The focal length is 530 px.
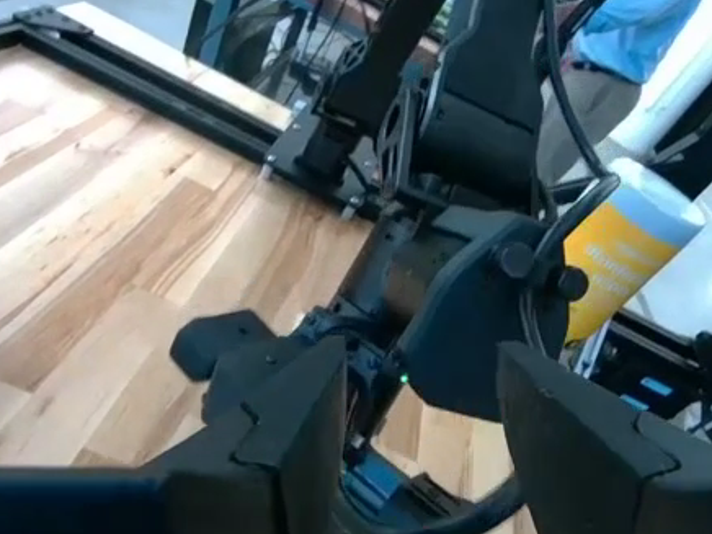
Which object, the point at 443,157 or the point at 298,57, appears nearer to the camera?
the point at 443,157

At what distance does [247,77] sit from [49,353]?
7.623 feet

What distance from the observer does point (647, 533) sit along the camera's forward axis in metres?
0.055

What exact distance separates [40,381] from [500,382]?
0.340m

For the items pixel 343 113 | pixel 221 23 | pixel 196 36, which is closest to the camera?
pixel 343 113

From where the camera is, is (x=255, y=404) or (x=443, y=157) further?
(x=443, y=157)

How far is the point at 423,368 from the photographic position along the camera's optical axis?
0.184 m

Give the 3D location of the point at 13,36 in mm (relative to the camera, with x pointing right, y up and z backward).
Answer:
(-389, 262, -616)

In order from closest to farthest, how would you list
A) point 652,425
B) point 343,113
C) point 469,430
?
point 652,425 < point 469,430 < point 343,113

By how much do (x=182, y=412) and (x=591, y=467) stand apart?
13.72 inches

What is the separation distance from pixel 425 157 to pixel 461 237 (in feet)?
0.214

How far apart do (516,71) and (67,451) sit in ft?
1.105

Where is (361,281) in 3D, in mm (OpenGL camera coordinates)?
(3, -8, -270)

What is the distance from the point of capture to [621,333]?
2.298ft

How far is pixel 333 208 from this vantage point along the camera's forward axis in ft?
2.172

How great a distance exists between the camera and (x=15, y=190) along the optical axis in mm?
459

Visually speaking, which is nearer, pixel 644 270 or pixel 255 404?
pixel 255 404

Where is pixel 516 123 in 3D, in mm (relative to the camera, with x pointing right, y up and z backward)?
(82, 73, -267)

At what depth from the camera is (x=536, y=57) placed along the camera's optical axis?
0.915 ft

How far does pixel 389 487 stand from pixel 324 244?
1.234 ft

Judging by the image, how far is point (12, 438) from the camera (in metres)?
0.312

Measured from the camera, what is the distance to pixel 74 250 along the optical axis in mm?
437

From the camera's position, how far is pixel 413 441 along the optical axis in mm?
439
